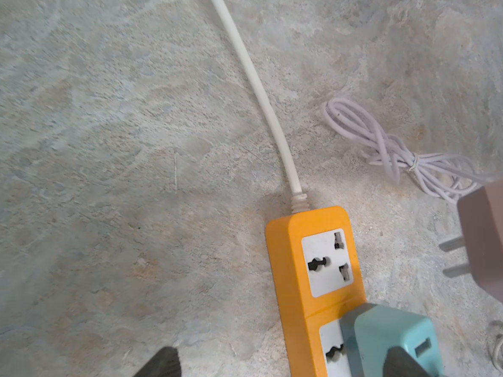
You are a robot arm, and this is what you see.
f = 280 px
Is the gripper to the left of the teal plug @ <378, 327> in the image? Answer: yep
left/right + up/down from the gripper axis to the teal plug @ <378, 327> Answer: It's 1.9 inches right and 1.4 inches down.
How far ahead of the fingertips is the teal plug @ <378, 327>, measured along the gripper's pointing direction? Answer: 1.5 inches along the approach axis.
